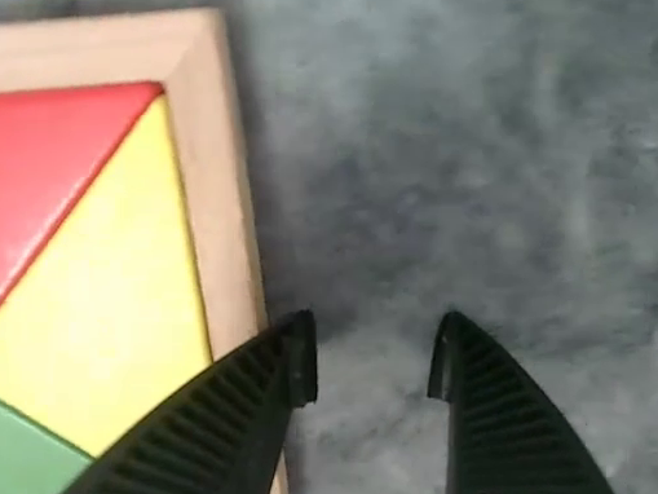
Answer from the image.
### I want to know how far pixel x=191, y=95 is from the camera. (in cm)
It's 10.1 centimetres away.

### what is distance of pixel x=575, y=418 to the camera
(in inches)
The depth is 5.0 inches.

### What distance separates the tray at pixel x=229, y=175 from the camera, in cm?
10.6 centimetres.

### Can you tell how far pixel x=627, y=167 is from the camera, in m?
The camera is 0.107 metres from pixel x=627, y=167.

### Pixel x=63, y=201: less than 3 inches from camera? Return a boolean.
False

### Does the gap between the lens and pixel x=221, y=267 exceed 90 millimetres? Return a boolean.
True

